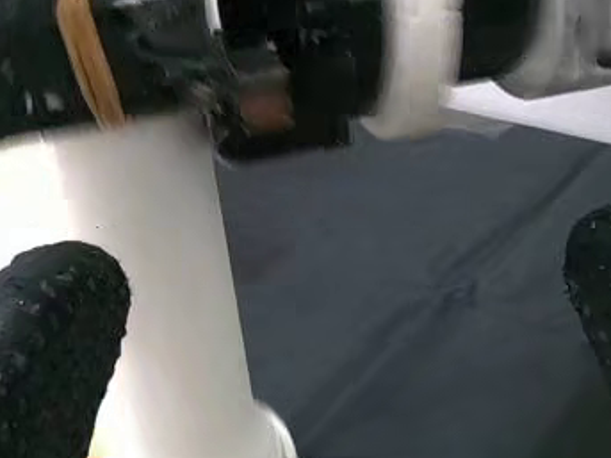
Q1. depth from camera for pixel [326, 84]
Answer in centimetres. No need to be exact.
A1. 13

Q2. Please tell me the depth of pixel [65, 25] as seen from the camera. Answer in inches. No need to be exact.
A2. 4

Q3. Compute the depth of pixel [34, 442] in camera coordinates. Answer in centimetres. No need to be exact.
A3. 7

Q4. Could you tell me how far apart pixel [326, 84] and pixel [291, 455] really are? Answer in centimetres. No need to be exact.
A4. 13

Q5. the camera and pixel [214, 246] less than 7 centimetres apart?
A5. no

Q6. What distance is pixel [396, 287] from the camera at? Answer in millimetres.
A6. 344

